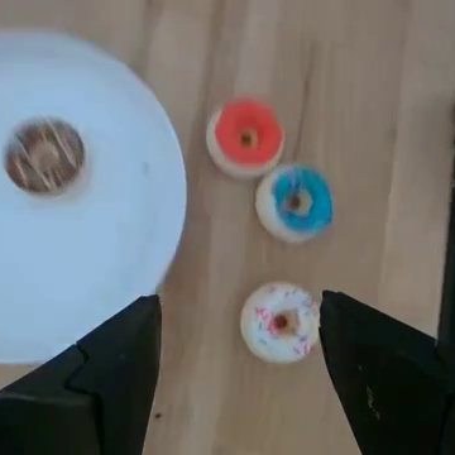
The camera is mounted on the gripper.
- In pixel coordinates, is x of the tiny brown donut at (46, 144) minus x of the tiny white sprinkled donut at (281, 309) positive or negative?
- negative
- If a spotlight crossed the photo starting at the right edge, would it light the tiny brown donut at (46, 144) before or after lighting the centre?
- after
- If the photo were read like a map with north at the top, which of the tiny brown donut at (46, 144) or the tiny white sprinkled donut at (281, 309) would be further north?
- the tiny brown donut
